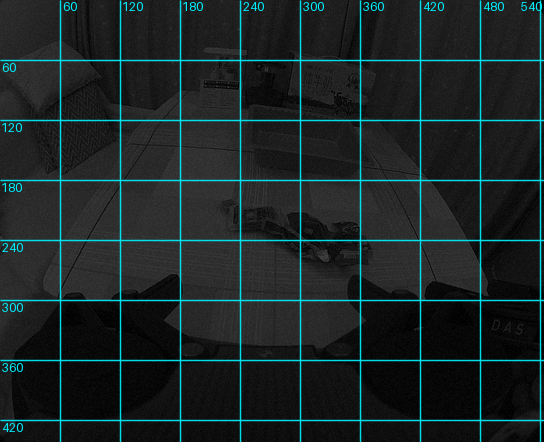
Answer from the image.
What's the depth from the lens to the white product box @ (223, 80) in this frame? About 696 mm.
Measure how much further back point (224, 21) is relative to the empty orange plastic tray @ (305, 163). About 321 mm.
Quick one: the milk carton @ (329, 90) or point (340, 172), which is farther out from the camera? The milk carton @ (329, 90).
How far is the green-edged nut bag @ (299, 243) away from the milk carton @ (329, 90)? About 591 mm.
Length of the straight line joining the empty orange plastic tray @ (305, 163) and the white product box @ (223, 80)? About 412 mm.
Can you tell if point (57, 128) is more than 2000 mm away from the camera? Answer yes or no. No.
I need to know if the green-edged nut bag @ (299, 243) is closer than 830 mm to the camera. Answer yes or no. Yes.
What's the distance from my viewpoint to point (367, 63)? About 806 mm.
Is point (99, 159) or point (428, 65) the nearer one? Point (428, 65).
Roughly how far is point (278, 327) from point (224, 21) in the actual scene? About 1132 mm.
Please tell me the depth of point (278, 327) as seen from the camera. About 294 mm.
